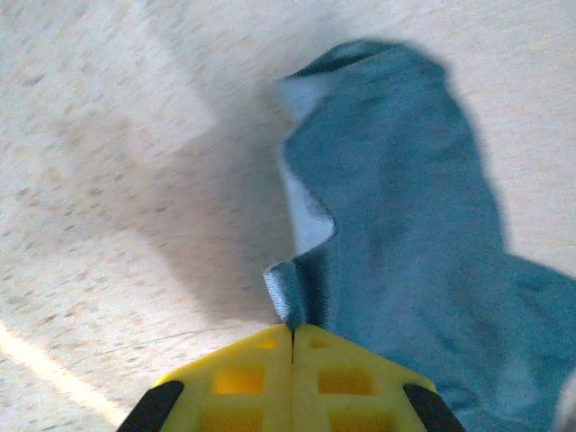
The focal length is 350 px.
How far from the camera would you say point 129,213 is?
0.647 feet

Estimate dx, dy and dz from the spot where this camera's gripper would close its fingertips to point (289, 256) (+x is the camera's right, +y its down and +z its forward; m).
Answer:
(0.000, -0.005, 0.159)

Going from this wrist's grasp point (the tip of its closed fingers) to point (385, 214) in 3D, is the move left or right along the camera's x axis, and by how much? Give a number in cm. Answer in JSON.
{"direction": "right", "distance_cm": 7.5}

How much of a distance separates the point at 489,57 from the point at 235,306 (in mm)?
301

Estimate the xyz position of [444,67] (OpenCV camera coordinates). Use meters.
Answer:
(0.127, -0.120, 0.283)

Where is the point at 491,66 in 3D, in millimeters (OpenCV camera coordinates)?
(182, -133, 309)

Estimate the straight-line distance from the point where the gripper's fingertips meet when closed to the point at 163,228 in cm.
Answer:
14.0

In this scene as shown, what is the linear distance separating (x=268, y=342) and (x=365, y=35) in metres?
0.233

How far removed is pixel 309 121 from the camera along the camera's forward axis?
0.235 metres

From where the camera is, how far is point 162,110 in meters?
0.194

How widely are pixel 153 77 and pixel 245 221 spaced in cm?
10.0

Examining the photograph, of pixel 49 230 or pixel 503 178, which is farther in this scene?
pixel 503 178

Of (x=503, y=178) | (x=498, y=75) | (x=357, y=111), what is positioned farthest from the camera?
(x=503, y=178)

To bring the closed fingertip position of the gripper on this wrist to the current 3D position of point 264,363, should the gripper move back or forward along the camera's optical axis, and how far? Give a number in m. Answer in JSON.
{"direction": "back", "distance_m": 0.022}

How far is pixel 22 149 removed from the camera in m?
0.169

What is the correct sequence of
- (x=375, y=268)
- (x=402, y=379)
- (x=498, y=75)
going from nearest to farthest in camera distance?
(x=402, y=379) → (x=375, y=268) → (x=498, y=75)

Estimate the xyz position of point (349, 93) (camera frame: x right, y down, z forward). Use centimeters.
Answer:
(4.3, -8.5, 24.4)

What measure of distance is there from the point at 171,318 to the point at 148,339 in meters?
0.019

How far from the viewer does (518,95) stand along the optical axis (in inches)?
13.19

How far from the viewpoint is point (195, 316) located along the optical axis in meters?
0.228

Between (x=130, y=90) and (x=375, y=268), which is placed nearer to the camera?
(x=130, y=90)

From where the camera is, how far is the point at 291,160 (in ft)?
0.765

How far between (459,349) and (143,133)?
346 millimetres

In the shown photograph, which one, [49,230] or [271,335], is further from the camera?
[49,230]

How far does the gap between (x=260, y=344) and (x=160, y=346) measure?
0.560 feet

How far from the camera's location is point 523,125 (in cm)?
34.8

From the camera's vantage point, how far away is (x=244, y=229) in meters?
0.232
